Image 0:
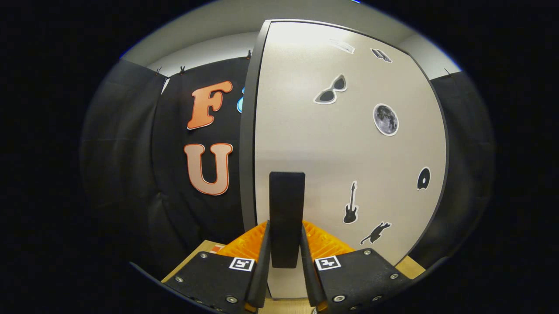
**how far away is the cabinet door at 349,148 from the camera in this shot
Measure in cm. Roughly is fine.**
15

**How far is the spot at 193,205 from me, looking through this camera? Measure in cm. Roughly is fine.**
72

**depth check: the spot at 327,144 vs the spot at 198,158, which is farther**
spot at 198,158

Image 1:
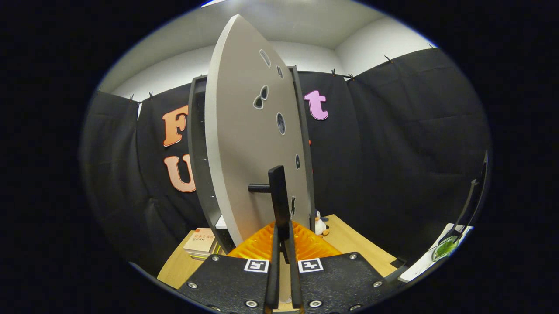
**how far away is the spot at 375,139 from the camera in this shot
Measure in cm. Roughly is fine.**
90

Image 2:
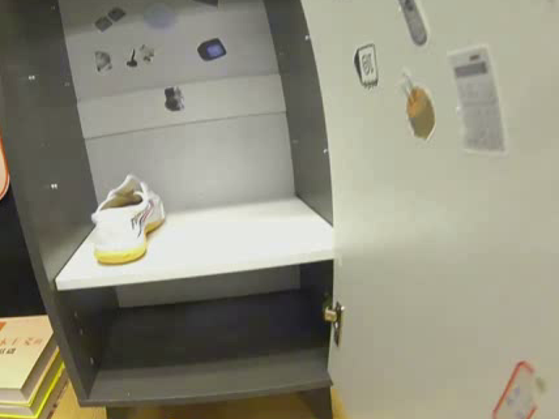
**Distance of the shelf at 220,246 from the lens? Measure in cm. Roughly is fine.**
51

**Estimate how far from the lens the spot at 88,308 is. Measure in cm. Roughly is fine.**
54

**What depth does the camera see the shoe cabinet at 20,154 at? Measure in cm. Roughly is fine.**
39

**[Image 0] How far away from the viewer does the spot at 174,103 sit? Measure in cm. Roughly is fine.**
65

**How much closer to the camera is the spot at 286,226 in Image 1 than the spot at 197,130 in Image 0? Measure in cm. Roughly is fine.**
55

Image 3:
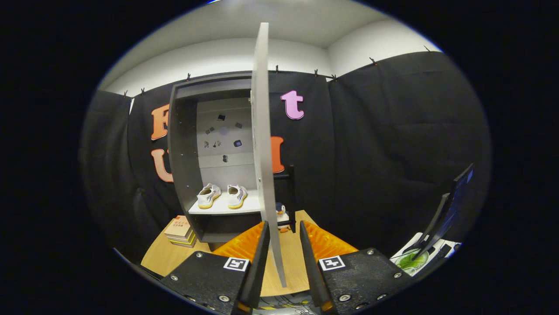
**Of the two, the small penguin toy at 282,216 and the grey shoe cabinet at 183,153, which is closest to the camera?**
grey shoe cabinet

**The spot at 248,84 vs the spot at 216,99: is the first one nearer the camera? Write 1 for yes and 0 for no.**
1

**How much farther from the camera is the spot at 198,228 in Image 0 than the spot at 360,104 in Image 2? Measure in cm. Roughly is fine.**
39

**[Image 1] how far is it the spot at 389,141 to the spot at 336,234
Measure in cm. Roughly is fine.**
79

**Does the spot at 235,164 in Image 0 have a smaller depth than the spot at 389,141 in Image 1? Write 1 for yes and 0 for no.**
1

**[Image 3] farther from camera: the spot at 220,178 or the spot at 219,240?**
spot at 220,178

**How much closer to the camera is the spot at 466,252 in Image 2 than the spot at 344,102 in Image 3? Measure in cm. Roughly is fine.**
75

